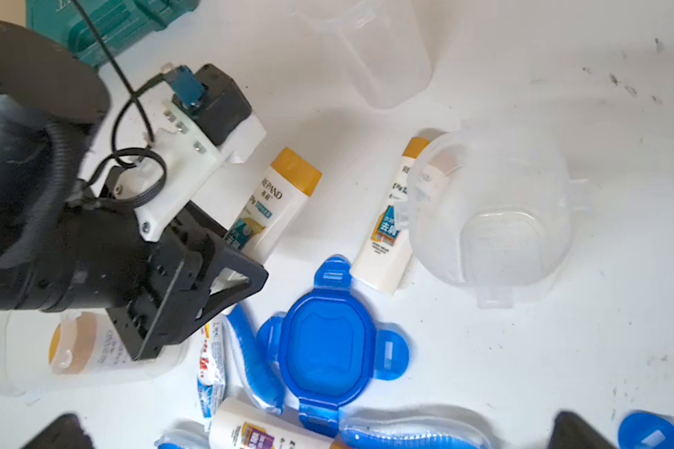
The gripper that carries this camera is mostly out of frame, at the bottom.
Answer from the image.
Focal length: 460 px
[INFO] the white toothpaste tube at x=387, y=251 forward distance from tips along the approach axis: 9.6 inches.
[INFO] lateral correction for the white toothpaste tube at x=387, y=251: Right.
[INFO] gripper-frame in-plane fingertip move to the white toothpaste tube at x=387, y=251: 2.4 inches right; 4.9 inches down.
